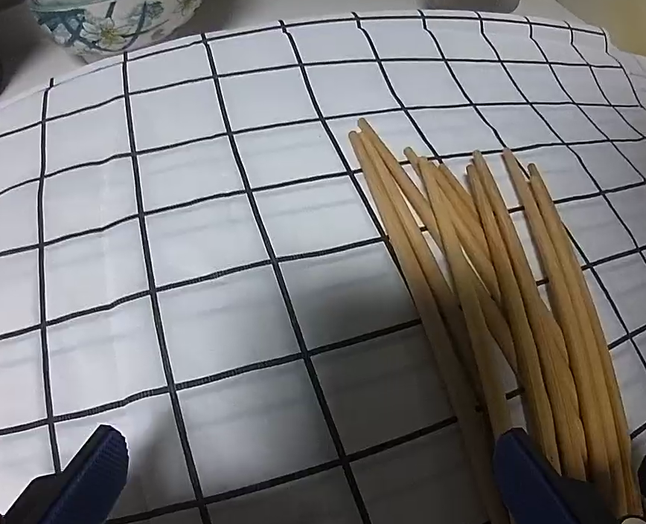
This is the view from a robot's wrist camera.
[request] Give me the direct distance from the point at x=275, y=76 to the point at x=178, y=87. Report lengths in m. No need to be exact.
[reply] I get 0.05 m.
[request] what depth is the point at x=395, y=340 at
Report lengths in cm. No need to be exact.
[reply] About 16 cm.
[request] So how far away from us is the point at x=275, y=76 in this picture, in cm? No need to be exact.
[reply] Approximately 23 cm.
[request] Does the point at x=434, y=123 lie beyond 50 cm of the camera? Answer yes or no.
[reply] no
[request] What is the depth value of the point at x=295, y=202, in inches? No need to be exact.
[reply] Maybe 8 in.
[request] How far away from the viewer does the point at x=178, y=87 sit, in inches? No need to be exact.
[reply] Roughly 9 in from the viewpoint.
